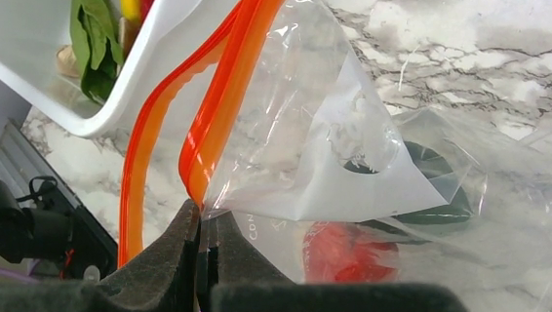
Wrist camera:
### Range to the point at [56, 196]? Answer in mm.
Roughly 561 millimetres from the viewpoint.

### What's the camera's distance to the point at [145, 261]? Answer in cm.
Roughly 8.6 centimetres from the viewpoint.

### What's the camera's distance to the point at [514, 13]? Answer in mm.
331 millimetres, roughly.

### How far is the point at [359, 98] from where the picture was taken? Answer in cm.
Around 14.7 centimetres.

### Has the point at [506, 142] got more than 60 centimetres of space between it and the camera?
No

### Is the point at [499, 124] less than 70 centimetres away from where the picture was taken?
Yes

